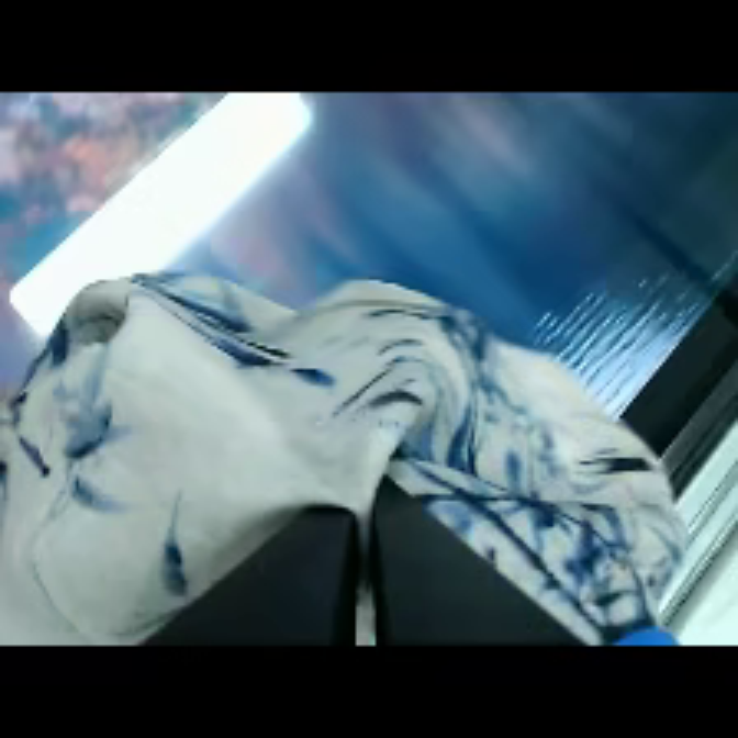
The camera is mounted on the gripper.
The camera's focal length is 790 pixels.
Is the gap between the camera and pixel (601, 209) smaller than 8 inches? nope
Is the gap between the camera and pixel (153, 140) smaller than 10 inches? nope
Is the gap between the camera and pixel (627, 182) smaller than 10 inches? nope
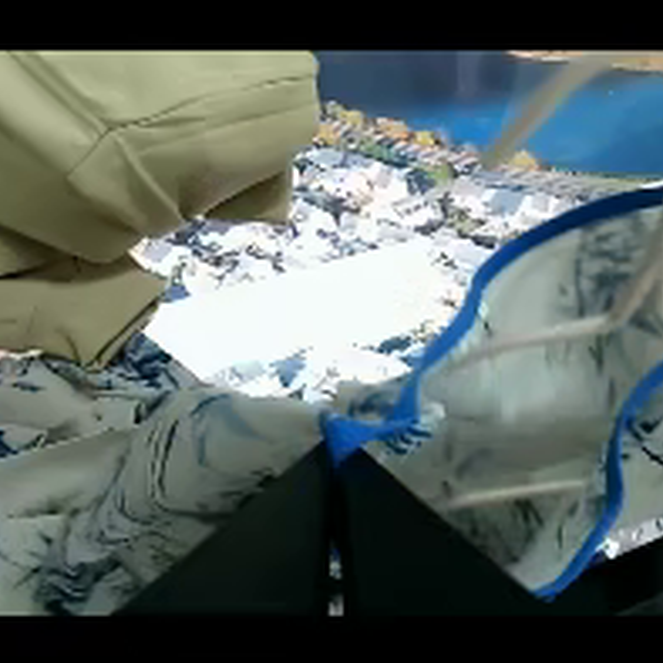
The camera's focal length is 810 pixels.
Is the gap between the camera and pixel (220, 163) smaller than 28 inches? yep
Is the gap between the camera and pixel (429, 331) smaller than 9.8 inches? nope
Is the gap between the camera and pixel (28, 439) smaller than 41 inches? yep
